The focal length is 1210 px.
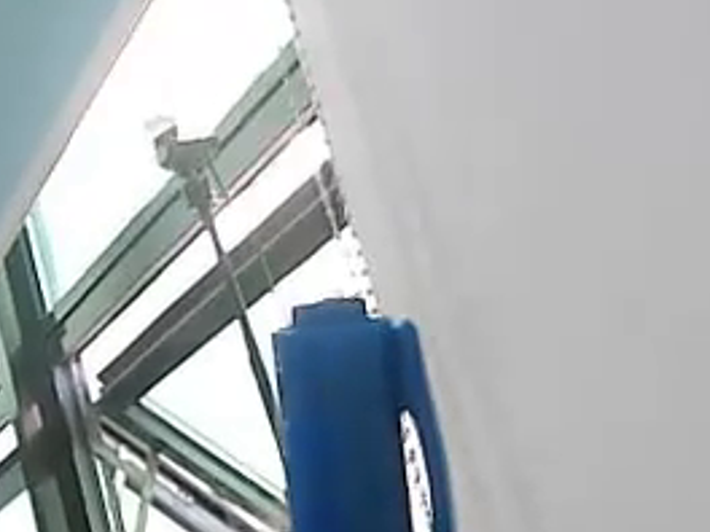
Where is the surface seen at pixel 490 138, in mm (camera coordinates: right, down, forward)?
(76, -72, 679)

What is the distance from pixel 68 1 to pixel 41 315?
0.549 m

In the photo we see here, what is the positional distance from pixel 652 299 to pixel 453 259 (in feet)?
0.494

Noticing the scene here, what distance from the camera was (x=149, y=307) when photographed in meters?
1.232

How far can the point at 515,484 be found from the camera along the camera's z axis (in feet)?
2.216

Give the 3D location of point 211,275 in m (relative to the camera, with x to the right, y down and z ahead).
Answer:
(-0.131, 0.009, 1.124)

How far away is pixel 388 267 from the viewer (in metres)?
0.759

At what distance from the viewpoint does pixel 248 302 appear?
1.070m

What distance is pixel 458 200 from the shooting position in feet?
2.307

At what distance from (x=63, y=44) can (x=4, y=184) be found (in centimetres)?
18.2

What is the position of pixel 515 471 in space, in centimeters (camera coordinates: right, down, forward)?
(9.0, 11.6, 67.5)

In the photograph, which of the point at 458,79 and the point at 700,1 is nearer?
the point at 700,1

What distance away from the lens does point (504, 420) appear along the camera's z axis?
679mm

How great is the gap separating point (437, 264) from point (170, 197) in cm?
50.3

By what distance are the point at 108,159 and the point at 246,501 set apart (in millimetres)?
379

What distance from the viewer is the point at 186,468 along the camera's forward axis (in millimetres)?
1228

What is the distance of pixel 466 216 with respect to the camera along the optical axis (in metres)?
0.697

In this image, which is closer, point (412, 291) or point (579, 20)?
point (579, 20)

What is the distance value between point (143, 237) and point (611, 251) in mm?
702

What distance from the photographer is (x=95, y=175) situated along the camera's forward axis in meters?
1.301
